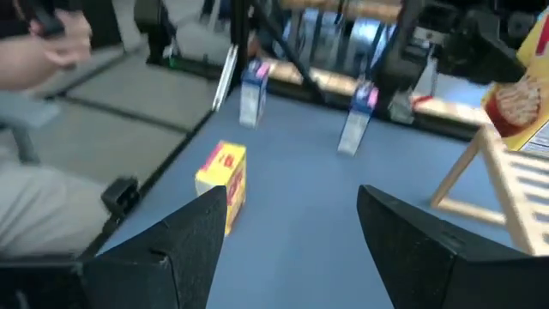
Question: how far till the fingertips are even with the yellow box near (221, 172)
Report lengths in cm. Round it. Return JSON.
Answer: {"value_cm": 22}

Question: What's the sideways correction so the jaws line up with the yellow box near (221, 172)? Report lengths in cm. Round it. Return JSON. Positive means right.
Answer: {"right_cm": -7}

